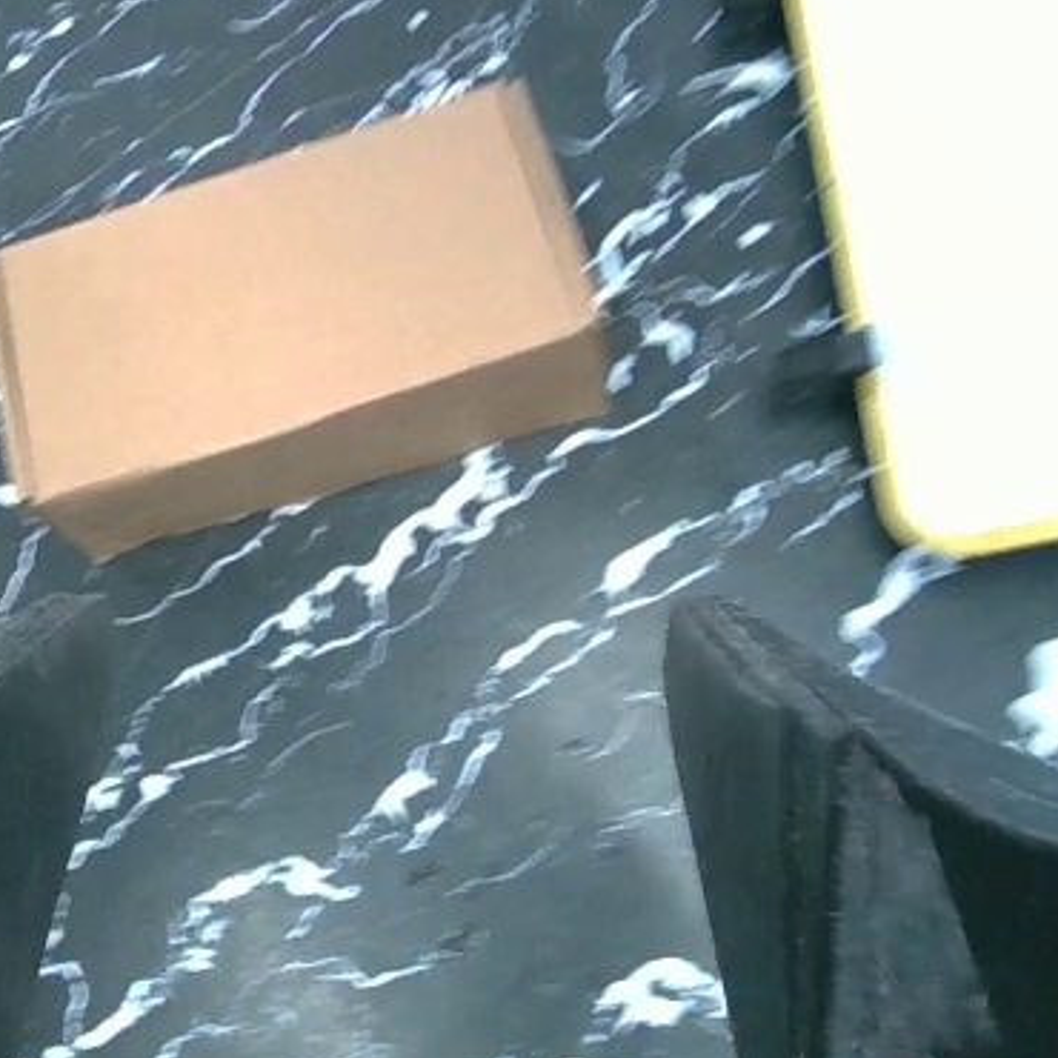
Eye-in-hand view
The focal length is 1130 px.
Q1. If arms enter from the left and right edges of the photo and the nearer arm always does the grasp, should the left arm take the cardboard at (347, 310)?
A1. yes

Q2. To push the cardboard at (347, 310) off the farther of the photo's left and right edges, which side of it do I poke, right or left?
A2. left

